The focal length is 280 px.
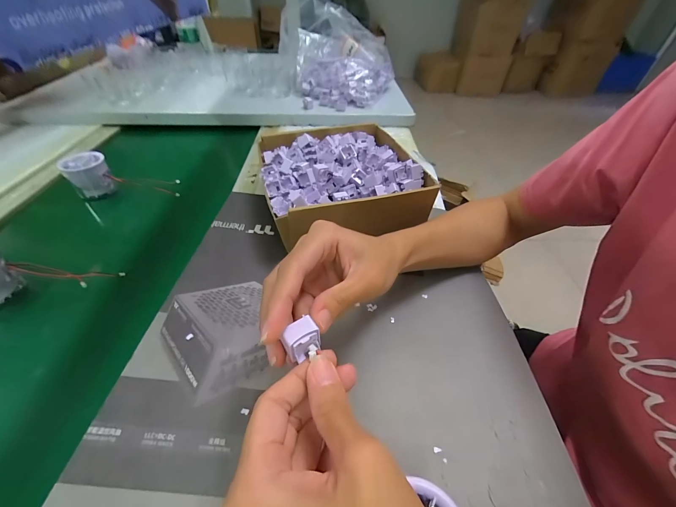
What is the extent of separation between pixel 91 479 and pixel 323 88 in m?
0.74

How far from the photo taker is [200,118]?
61.5 cm

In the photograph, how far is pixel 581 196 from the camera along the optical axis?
0.913 feet

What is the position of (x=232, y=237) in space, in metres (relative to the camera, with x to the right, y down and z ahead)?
(-0.142, -0.021, 0.381)

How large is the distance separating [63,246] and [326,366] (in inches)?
41.76

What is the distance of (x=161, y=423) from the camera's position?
0.716ft

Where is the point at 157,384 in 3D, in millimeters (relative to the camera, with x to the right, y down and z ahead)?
(-151, 110, 238)

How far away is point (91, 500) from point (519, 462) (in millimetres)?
298

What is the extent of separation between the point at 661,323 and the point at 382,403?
227mm

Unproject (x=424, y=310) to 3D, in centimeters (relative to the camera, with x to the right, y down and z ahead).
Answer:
(9.4, 6.1, 30.7)

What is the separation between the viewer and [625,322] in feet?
0.81

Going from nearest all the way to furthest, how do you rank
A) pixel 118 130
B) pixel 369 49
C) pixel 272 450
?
pixel 272 450 → pixel 118 130 → pixel 369 49

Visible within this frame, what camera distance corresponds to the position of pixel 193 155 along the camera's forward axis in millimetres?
705

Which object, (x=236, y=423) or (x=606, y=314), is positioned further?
(x=606, y=314)

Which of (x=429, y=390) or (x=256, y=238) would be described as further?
(x=256, y=238)

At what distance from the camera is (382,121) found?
0.64 m

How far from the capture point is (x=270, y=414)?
13.2cm

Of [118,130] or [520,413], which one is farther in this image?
[118,130]

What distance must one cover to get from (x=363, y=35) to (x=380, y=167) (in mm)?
536

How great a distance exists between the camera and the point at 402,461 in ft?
0.69

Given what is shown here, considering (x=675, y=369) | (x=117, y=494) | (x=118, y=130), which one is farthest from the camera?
(x=118, y=130)

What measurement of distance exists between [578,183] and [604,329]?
0.464ft

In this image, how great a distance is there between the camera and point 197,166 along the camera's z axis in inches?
29.13
